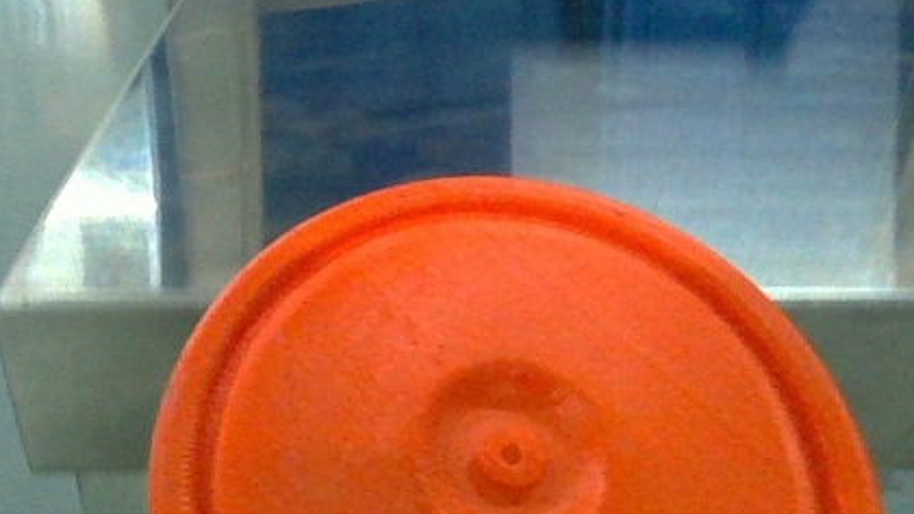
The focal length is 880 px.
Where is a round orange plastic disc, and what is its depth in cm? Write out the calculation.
Location: (515, 506)
Opposite edges: (150, 482), (873, 482)
Span in pixels = 873 - 150 = 723 px
True span: about 5.2 cm
Distance = focal length * true span / span in pixels = 880 * 5.2 / 723 = 6.3 cm
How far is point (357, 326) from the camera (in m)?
0.064
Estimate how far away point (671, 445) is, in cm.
6.2
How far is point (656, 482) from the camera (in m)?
0.062
